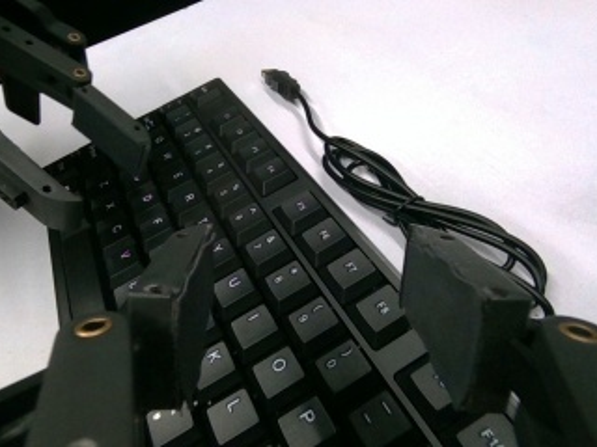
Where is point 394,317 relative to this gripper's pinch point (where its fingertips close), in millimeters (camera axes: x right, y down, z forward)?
(31, 24, 24)

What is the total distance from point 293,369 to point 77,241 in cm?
12.8

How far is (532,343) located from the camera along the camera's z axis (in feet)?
0.21

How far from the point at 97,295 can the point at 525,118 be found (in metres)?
0.23

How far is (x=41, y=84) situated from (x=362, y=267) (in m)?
0.17

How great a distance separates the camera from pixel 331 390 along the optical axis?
0.412ft

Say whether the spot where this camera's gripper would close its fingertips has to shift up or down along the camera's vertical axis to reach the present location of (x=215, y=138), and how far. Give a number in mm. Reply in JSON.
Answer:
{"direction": "up", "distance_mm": 54}

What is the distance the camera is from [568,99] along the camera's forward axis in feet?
0.73

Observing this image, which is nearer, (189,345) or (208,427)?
(189,345)

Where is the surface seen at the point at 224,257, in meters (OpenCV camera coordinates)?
(-0.031, 0.014, 0.166)

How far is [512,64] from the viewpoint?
249 millimetres

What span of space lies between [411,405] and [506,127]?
157 millimetres

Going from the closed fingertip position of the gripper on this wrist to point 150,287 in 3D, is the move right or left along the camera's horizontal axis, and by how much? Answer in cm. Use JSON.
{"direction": "left", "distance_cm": 2.7}

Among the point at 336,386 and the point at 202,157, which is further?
the point at 202,157

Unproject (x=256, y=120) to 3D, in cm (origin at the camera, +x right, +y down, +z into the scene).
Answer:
(-2.4, -5.8, 22.7)

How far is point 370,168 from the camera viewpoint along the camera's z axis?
20.5 cm

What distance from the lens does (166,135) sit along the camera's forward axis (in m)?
0.23

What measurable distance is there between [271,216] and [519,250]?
0.321ft

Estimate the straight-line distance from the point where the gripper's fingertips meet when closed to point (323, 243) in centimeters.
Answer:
4.9

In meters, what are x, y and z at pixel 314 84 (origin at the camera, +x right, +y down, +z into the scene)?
(0.010, -0.093, 0.273)

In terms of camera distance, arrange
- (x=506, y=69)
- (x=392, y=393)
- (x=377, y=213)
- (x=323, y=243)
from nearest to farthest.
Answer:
(x=392, y=393) → (x=323, y=243) → (x=377, y=213) → (x=506, y=69)

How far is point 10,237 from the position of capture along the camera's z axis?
0.744ft

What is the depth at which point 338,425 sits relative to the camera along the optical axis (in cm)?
12.3

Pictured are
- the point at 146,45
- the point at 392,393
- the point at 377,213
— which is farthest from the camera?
the point at 146,45

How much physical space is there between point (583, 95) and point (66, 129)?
330 millimetres

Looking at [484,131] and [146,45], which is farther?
[146,45]

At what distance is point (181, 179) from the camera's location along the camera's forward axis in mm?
202
